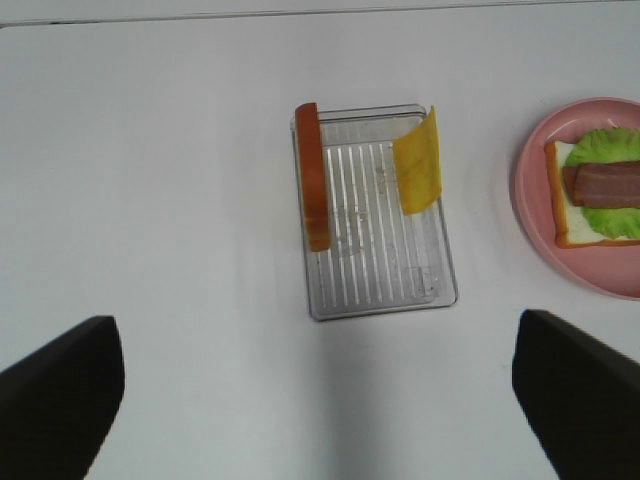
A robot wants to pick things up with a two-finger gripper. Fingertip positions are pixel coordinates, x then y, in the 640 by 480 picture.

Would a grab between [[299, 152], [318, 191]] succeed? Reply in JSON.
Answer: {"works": false, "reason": "too_narrow"}

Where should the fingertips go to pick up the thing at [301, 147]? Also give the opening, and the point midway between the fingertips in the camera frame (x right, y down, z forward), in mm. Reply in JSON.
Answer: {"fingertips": [[282, 177], [335, 169]], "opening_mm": 39, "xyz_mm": [-12, -51, 442]}

